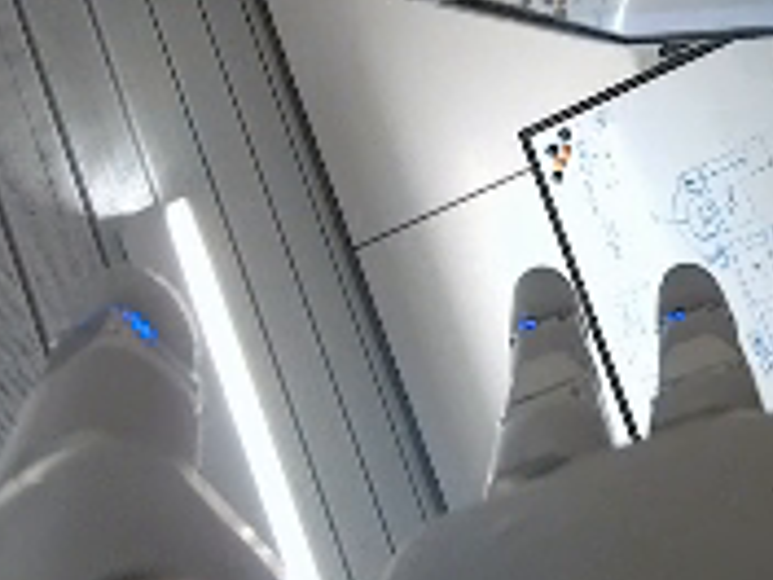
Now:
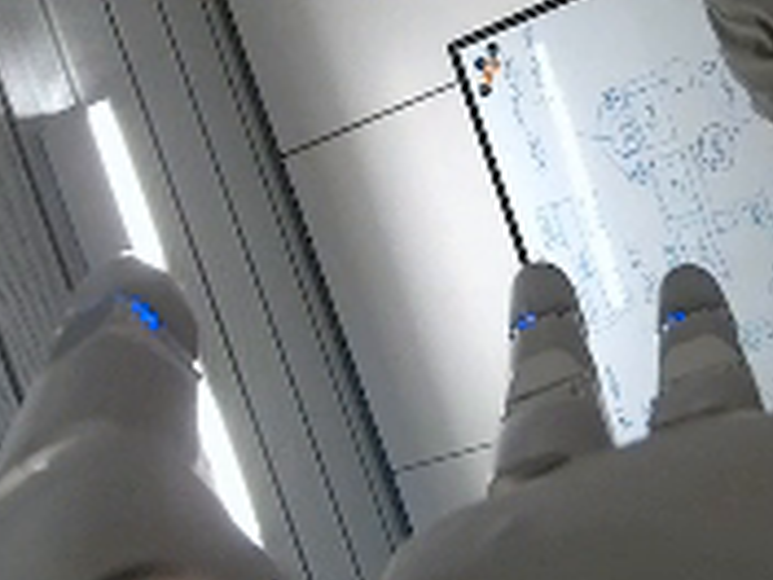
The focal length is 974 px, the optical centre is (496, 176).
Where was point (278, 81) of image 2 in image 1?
[351, 173]
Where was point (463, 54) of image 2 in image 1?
[534, 141]
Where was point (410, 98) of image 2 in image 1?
[483, 187]
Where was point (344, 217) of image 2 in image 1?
[418, 308]
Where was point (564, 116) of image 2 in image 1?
[640, 200]
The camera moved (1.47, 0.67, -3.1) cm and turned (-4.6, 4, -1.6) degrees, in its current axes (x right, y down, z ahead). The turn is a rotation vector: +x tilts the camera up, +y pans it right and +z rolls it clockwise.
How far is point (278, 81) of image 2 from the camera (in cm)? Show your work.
In image 1: (351, 173)
Lens distortion: small
Without the rotation = (351, 173) rotated by (4.6, -4, 1.6) degrees = (281, 89)
Shift in y = 89 - 81 = 8 px, too small to triangulate
Depth by eye ~ 267.7 cm
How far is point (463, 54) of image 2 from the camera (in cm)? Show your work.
In image 1: (534, 141)
Lens distortion: small, but non-square pixels can throw off triangulation
Depth by eye ~ 227.7 cm
